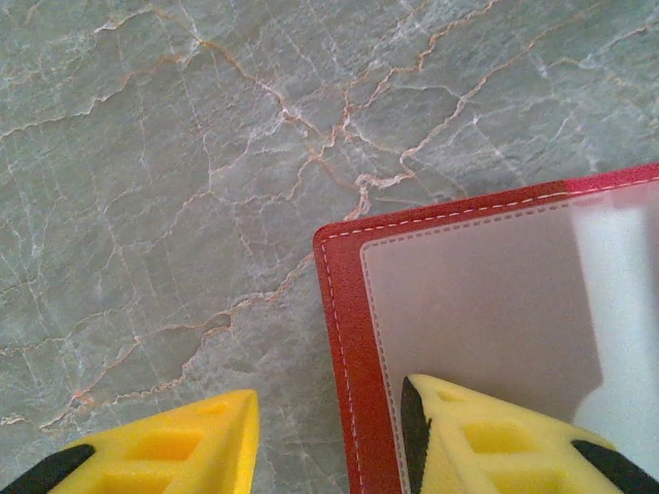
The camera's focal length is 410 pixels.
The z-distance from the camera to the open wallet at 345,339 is 103 mm.
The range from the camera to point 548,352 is 85 mm.
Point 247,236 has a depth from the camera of 114 mm.
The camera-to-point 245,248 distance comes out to 115 mm.
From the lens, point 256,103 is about 111 mm away.
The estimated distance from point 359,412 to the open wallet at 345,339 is 19 mm.
